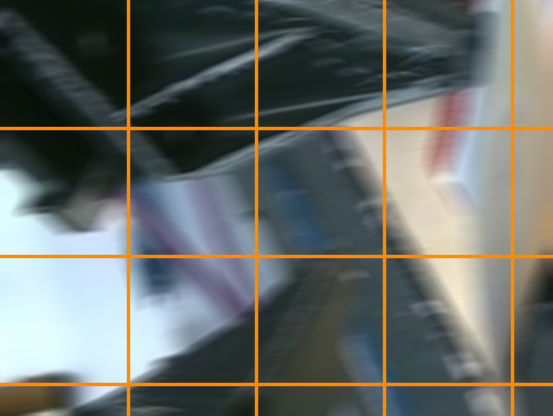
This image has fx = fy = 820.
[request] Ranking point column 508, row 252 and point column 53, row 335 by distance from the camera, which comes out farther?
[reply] point column 53, row 335
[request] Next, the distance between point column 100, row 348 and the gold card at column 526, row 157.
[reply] roughly 2.640 m
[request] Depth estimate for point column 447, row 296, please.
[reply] roughly 0.230 m
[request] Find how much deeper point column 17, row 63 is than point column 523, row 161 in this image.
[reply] roughly 0.067 m
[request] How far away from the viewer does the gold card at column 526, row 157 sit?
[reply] roughly 0.123 m
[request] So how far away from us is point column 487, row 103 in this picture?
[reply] roughly 0.156 m
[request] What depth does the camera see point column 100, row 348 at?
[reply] roughly 2.666 m
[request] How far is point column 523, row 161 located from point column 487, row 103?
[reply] roughly 0.034 m
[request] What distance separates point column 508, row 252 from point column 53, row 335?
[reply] roughly 2.675 m
